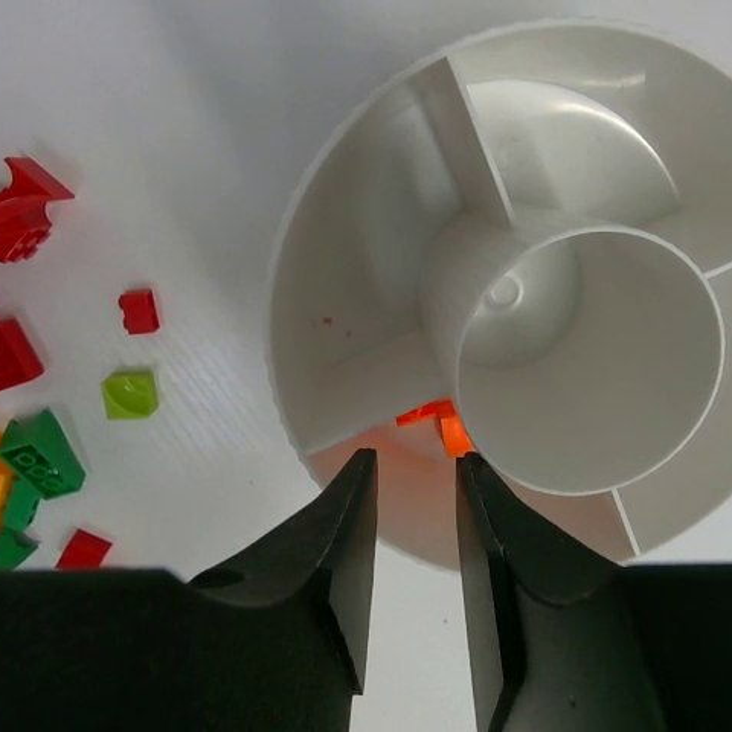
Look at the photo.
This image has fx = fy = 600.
Is the gripper's left side, from the camera's view, the side facing the red lego brick located at (x=0, y=349)?
=> yes
Measuring each object's horizontal distance from the right edge of the image, which is farther, the red lego brick located at (x=0, y=349) or the small green brick located at (x=130, y=392)?
=> the red lego brick
